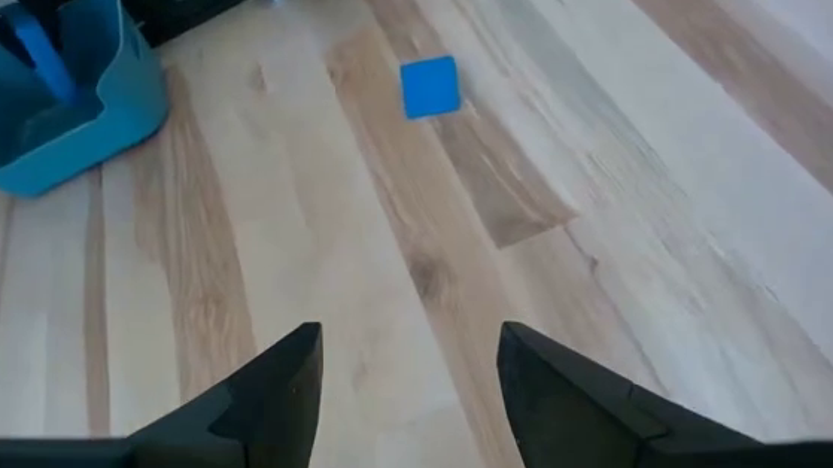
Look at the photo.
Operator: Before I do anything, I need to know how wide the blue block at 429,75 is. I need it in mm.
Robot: Approximately 31 mm
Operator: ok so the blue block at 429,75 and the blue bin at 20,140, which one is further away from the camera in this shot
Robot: The blue bin
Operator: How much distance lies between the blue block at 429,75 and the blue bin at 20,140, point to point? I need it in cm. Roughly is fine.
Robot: Approximately 33 cm
